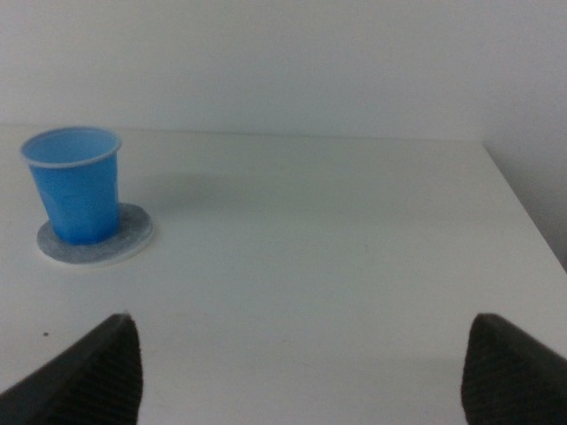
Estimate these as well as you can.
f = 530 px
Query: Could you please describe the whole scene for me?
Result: A blue cup stands on a flat, round grey disc at the left of a pale, mostly empty surface. Two dark gripper fingers reach in from the lower corners, and a plain grey wall is behind.
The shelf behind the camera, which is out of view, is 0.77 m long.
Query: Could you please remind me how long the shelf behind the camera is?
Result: The shelf behind the camera is 0.77 m long.
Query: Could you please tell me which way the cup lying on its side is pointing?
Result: The cup is actually standing upright.
Query: Guess how far point x=503, y=41 is from the lens. Reply in plain English.
Result: Its depth is about 57.5 cm.
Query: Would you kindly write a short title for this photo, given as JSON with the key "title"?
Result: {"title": "Blue Cup on a Round Grey Disc"}
Query: Does the cup at x=75, y=185 lie farther from the camera than the mat at x=135, y=227?
Result: no
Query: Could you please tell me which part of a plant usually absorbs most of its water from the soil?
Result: A plant's roots usually absorb most of its water from the soil.
Query: Give an estimate of the distance between the mat at x=135, y=227 and point x=450, y=194. Reply in plain English.
Result: About 29.8 cm, straight-line.
Query: How far from the camera would you say point x=450, y=194 is? Reply in plain English.
Result: About 52.2 cm.
